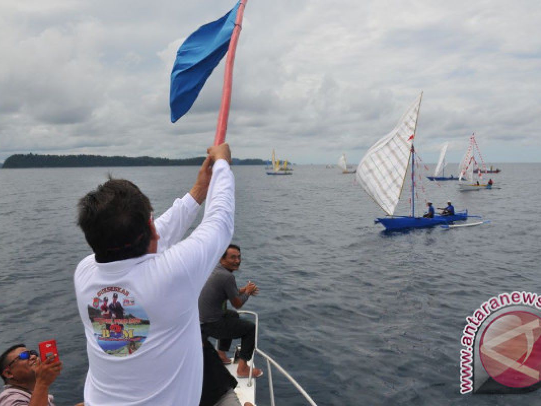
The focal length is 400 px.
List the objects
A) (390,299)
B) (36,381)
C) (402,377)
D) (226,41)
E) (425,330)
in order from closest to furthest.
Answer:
(36,381), (226,41), (402,377), (425,330), (390,299)

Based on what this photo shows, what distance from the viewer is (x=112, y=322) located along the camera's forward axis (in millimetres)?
2154

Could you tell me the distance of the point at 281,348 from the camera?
539 inches

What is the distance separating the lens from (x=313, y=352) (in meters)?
13.3

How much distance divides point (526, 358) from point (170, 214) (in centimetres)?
680

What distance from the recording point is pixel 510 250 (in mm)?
29081

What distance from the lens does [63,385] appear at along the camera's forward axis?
11847mm

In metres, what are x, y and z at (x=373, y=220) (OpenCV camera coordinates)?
(12.09, 1.99, 47.07)

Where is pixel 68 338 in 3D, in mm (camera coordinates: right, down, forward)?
(-7521, 5047, 15068)

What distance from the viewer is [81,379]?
1218 cm

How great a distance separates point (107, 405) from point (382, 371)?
11538 millimetres

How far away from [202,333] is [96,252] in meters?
5.61

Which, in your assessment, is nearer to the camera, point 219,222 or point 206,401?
point 219,222

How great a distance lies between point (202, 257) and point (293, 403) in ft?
32.9

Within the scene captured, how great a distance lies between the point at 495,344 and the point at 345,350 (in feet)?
25.8

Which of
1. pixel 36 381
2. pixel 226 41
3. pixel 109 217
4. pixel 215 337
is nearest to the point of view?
pixel 109 217

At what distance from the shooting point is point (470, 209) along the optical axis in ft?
183

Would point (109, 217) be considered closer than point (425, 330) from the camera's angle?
Yes

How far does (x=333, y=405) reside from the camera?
34.6 feet

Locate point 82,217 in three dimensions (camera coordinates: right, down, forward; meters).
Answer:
(-0.97, 0.08, 2.09)

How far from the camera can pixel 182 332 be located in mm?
2189

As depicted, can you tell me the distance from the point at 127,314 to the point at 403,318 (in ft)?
52.6

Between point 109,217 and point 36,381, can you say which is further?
point 36,381
